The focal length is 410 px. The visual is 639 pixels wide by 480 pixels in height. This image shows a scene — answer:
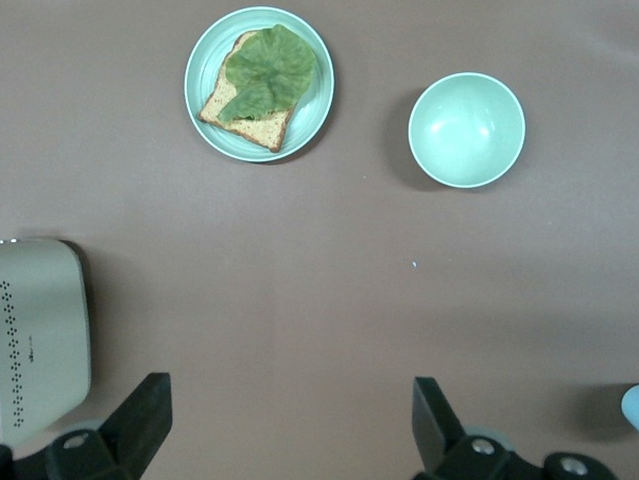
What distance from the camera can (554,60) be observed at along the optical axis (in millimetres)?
522

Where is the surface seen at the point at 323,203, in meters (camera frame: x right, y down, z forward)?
(0.005, -0.050, 0.561)

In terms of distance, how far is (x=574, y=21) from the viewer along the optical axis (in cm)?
51.7

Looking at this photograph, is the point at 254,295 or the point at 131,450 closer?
the point at 131,450

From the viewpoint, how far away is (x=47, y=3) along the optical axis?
58.1 cm

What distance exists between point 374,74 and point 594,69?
277mm

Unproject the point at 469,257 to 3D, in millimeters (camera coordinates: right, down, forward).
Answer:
(200, 23, 547)

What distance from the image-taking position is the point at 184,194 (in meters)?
0.579

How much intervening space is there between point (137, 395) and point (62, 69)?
24.55 inches

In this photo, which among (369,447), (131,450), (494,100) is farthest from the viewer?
(369,447)

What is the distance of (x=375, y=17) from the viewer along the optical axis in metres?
0.540

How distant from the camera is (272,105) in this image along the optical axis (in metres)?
0.524

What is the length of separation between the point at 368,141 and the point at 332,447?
430mm

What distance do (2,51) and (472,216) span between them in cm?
70.4

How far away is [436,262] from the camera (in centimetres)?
55.2

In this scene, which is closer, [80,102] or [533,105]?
[533,105]

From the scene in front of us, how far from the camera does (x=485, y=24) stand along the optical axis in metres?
0.528

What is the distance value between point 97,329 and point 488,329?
1.838ft

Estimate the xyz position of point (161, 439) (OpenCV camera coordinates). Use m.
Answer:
(-0.056, 0.071, 0.145)

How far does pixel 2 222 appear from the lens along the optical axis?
60.8 cm

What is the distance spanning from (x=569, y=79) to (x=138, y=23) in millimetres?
581

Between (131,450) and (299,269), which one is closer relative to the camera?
(131,450)

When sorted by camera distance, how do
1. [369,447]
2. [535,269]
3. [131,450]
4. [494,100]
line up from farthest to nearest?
1. [369,447]
2. [535,269]
3. [494,100]
4. [131,450]
